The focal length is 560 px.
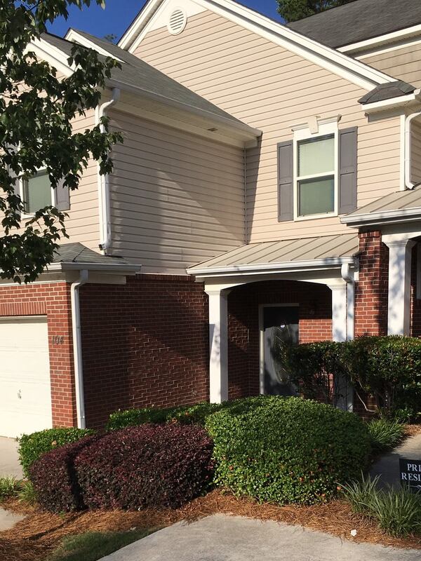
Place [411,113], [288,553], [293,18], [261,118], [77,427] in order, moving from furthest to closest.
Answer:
1. [293,18]
2. [261,118]
3. [411,113]
4. [77,427]
5. [288,553]

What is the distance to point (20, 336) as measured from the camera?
1036 centimetres

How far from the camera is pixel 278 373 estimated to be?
12.5 meters

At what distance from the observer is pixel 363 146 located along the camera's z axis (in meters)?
11.1

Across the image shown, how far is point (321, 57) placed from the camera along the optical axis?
11797 mm

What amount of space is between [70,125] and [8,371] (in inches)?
246

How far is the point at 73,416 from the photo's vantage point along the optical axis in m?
9.04

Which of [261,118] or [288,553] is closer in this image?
[288,553]

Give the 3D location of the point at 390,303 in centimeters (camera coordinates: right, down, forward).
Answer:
(298, 39, 930)

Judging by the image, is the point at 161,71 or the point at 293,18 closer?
the point at 161,71

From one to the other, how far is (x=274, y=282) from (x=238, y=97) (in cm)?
440

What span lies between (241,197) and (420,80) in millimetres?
4661

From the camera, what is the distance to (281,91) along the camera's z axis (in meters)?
12.4

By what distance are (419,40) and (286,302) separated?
6.60 m

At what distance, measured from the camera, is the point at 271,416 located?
627 centimetres

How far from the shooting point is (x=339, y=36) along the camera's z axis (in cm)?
1433

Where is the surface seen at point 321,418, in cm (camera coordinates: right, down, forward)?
(120, 149, 609)

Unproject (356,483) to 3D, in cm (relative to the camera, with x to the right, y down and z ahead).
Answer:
(147, 206, 569)

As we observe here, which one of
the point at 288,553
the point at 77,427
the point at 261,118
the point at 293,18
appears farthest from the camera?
the point at 293,18

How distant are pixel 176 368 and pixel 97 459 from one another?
4.67 metres

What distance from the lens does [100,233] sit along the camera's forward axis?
9.91 m

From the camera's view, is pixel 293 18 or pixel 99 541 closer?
pixel 99 541

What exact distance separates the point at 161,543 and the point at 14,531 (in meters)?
2.13
